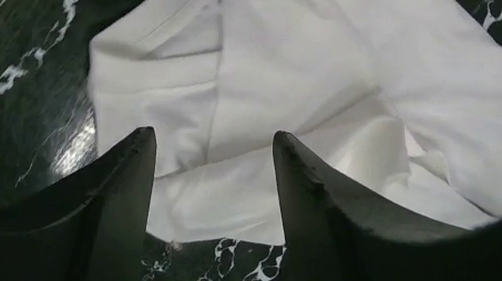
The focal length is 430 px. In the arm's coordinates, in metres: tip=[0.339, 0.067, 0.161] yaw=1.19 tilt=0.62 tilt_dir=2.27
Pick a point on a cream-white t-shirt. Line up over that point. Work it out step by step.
Cream-white t-shirt: pixel (300, 21)
Spot straight below the gripper: (145, 43)
Offset right in the picture ≈ 0.109 m
Offset up in the picture ≈ 0.010 m
Picture right, in the arm's axes = (cos(yaw), sin(yaw)) = (cos(1.19), sin(1.19)) = (0.372, 0.928)
Picture up, in the arm's axes = (-sin(yaw), cos(yaw)) = (-0.928, 0.372)
Move = offset right × picture right + offset up × picture up = 0.109 × (0.372, 0.928) + 0.010 × (-0.928, 0.372) = (0.031, 0.105) m
Target = tip + move = (0.339, 0.067) + (0.031, 0.105) = (0.370, 0.172) m
Length of the move = √(0.031² + 0.105²) = 0.109 m
Lined up to begin with (within 0.02 m)? 0.109 ≥ 0.02, so no
